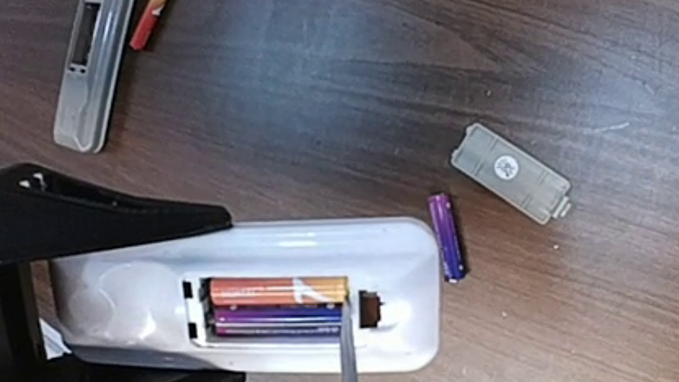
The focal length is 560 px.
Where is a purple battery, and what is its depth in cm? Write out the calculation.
Location: (441, 208)
Edges: (438, 195), (457, 280)
Size in the image = √((457 - 438)² + (280 - 195)²) = 87 px
Real size ≈ 4.2 cm
Distance from the camera = focal length × real size / size in the image = 560 × 4.2 / 87 = 27.0 cm
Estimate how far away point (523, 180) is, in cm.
25.6
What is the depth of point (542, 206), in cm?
25.2
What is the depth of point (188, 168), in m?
0.34
